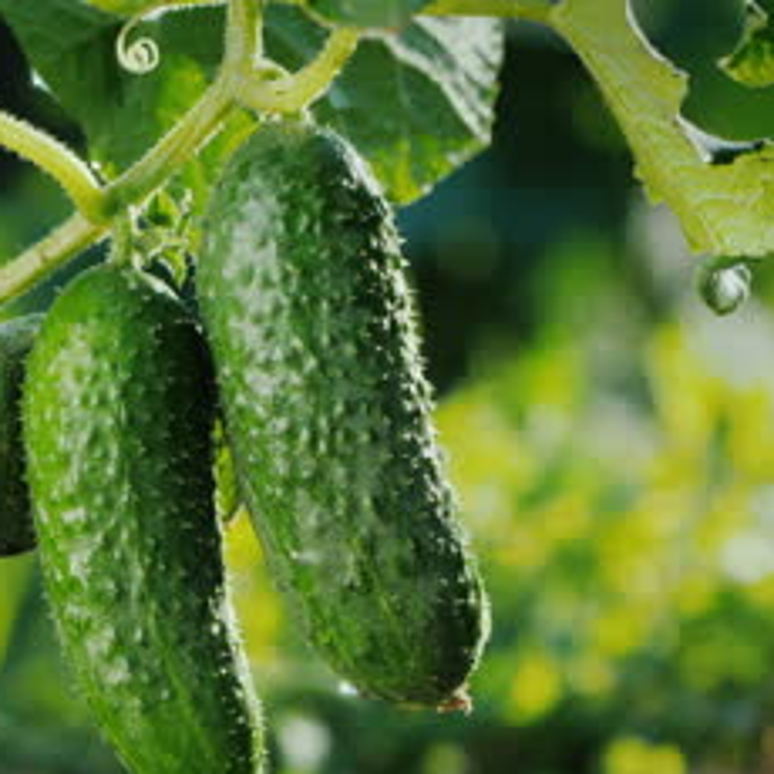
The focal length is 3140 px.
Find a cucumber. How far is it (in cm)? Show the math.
Position in the image: (334, 415)
Edge pixels: (267, 126), (408, 698)
Apparent span = sqrt((408 - 267)^2 + (698 - 126)^2) = 589 px
Actual span ≈ 10.3 cm
Depth = focal length * actual span / apparent span = 3140 * 10.3 / 589 = 54.9 cm
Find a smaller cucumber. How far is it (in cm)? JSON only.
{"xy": [139, 536], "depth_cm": 56.4}
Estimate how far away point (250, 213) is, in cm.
56.4
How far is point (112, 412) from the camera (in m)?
0.568
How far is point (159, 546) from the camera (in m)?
0.565
